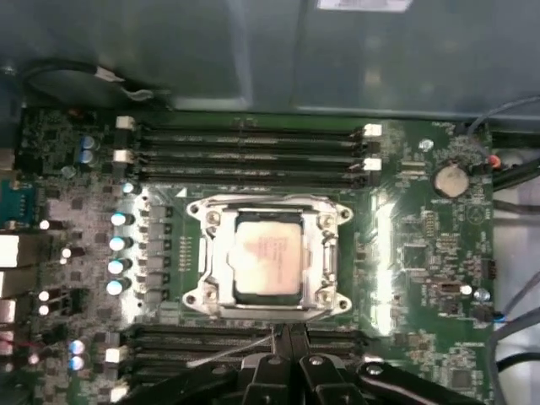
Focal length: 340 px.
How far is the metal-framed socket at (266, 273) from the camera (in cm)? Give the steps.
Real size ≈ 7.6 cm
Edges: (266, 320), (268, 196)
Size in pixels = sqrt((268 - 266)^2 + (320 - 196)^2) = 124 px
Distance from the camera = focal length * real size / size in pixels = 340 * 7.6 / 124 = 20.8 cm
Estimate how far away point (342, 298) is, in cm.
20.6
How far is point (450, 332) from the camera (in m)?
0.21
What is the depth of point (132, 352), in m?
0.20
